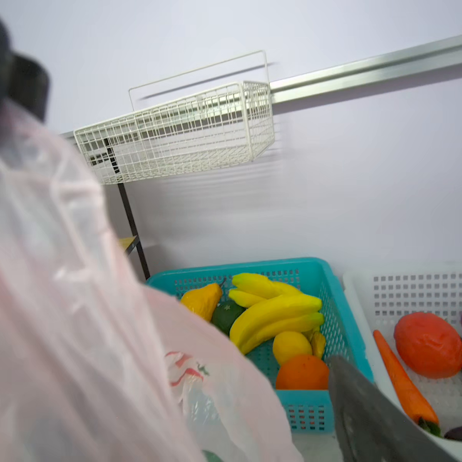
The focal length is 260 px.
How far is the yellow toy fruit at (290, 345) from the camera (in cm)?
39.0
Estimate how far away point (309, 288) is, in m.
0.47
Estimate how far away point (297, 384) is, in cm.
31.4
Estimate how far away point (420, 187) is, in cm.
40.6
